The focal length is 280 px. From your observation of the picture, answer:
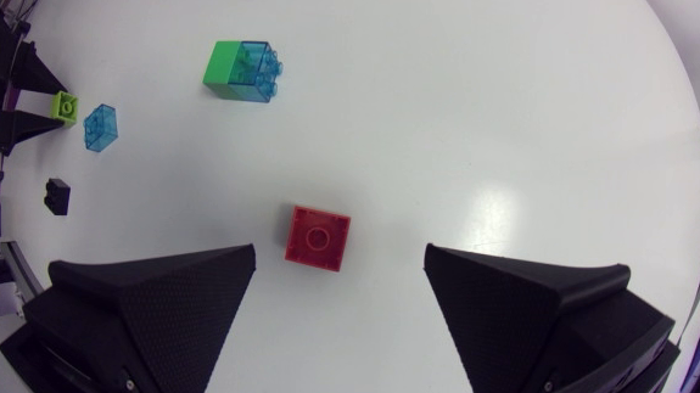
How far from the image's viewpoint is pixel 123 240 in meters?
0.177

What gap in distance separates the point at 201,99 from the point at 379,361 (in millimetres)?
233

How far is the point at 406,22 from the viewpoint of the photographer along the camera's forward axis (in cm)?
17.6

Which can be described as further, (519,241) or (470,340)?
(519,241)

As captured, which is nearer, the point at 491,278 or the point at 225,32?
the point at 491,278

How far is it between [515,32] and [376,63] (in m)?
0.133

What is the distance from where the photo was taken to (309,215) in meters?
0.158

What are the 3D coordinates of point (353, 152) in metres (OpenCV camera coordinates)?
(0.002, -0.028, 0.175)

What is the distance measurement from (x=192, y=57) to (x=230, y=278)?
0.622ft

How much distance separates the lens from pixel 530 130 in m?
0.174

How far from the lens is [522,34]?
0.573 ft

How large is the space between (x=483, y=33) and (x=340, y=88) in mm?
128

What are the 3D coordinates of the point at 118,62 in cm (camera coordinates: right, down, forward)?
(-23.3, -13.1, 18.0)

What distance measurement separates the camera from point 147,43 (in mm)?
180

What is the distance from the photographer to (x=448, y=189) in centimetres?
17.4

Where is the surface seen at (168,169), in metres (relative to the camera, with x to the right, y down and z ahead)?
(-0.137, -0.019, 0.177)

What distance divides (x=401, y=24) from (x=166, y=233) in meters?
0.238

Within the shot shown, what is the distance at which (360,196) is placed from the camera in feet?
0.574

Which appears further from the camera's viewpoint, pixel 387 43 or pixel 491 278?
pixel 387 43

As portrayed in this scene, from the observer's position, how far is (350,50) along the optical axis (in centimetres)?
17.6

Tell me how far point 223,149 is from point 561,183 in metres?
0.257
